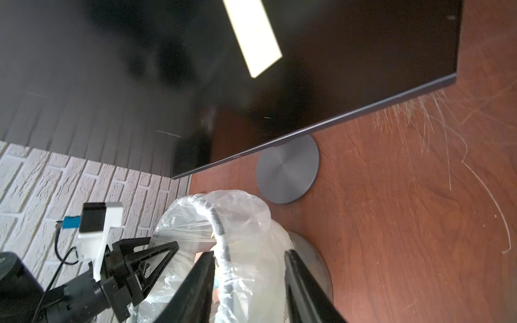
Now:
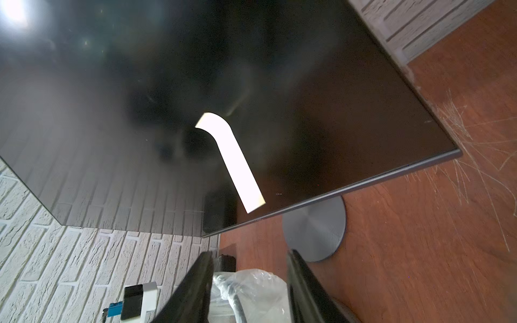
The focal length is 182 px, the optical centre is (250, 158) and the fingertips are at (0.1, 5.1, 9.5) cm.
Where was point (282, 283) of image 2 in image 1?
[261, 201]
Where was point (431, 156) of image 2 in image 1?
[426, 82]
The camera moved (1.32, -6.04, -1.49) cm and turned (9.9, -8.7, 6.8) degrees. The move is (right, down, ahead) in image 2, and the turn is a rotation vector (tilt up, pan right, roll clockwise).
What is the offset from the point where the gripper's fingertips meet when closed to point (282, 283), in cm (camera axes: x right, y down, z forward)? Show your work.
Match in image 1: (261, 201)
Lens distortion: small, but non-square pixels can throw off triangulation
Depth ≈ 22.8 cm
Right of the camera ≈ 4.1 cm
Down from the camera ≈ 14.6 cm
From the fingertips = (right, down, depth) - fingertips = (4.1, 14.6, 22.8) - (0.1, 5.1, 9.5) = (4.0, 9.5, 13.3) cm
If I closed now, would that point be between the fingertips? no
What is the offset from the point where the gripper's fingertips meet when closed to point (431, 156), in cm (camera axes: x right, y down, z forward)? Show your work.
Match in image 1: (426, 82)
Lens distortion: small
Corrected for the turn = (426, 82) rotated by (-9.9, 8.7, -6.8) degrees = (462, 84)
Parallax in y = 84 - 156 = -72 px
Pixels from centre = 84 - 158 = -74 px
Depth = (focal length · move down - pixels from centre · move ahead) / parallax = (182 · (-6.04) - (-74) · (-1.49)) / (-72) = (-1099.28 - 110.26) / (-72) = -1209.54 / (-72) = 16.8 cm
Right of the camera ≈ 16.9 cm
Down from the camera ≈ -0.2 cm
From the fingertips = (right, down, depth) - fingertips = (16.9, -0.2, 16.8) - (0.1, 5.1, 9.5) = (16.8, -5.3, 7.3) cm
If I closed now, would that point be between the fingertips? no
